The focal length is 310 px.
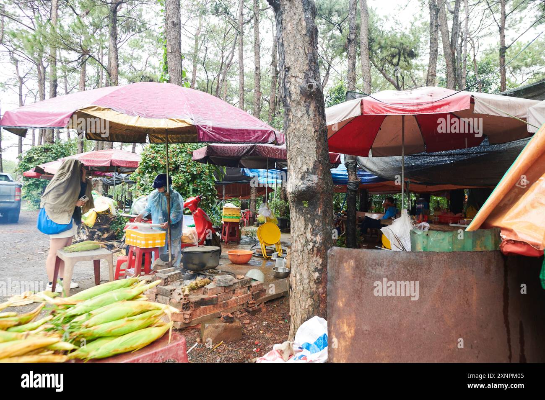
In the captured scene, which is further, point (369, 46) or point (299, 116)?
point (369, 46)

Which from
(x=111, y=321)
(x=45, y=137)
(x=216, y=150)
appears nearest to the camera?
(x=111, y=321)

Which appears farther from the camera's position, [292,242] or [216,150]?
[216,150]

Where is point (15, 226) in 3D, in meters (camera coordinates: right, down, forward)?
(-11.08, 1.15, 13.25)

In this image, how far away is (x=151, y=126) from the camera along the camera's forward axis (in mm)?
3623

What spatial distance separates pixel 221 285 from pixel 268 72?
2621cm

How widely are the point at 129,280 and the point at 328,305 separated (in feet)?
4.93

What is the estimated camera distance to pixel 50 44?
12367mm

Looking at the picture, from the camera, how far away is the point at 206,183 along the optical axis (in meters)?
8.46

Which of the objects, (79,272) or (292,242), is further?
(79,272)

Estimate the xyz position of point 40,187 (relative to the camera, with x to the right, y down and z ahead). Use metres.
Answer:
(-14.23, -0.76, 18.80)

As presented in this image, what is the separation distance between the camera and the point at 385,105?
149 inches

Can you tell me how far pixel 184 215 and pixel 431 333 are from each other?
263 inches

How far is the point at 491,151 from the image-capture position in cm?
598

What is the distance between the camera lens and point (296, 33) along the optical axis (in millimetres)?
3100

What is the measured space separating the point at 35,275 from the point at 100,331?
5719mm

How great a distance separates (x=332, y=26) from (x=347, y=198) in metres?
16.0

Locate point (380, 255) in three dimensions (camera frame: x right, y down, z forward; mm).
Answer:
(717, 368, 2047)

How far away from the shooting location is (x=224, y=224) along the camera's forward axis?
10.5 meters

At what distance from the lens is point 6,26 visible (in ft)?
55.1

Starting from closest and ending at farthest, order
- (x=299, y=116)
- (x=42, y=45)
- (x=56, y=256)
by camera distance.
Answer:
(x=299, y=116), (x=56, y=256), (x=42, y=45)

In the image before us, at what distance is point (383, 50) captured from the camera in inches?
712
